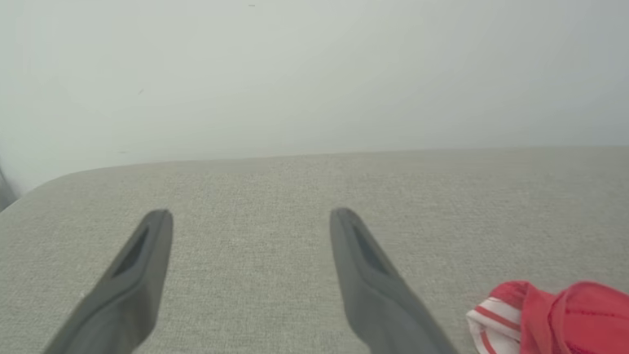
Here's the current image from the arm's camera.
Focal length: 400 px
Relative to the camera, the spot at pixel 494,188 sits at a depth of 39.6 cm.
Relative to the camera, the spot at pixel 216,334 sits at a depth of 24.9 cm.
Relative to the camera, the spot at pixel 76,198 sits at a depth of 43.3 cm.
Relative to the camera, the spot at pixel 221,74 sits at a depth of 66.1 cm.
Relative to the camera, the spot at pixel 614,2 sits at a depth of 60.2 cm.
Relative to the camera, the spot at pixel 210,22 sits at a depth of 62.1 cm.
